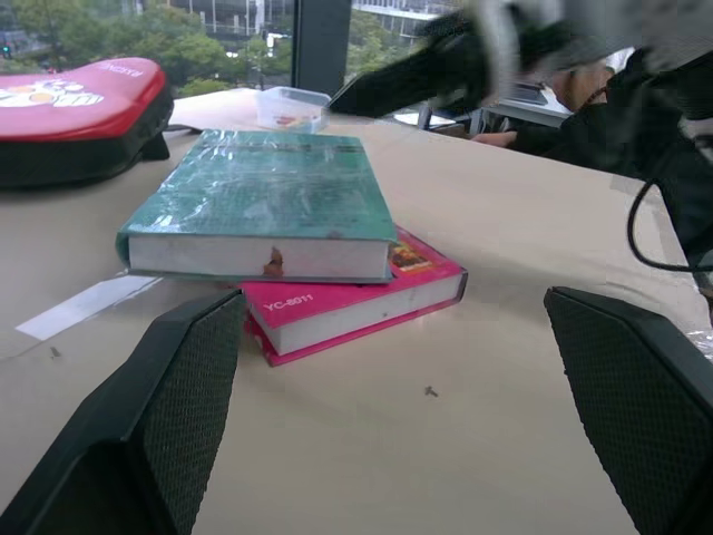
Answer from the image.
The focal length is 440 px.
Which is at less depth: the spot at (567, 256) or the spot at (172, 104)? The spot at (567, 256).
Say how far the spot at (208, 156) is from the spot at (567, 256). Use mm. About 334 mm.
Depth reading at the spot at (86, 110) (mm)? About 387 mm.
In this image, which is closer: the spot at (652, 330) or the spot at (208, 156)? The spot at (652, 330).
I'd like the distance from the camera to the spot at (652, 319). Use mm. About 74 mm.
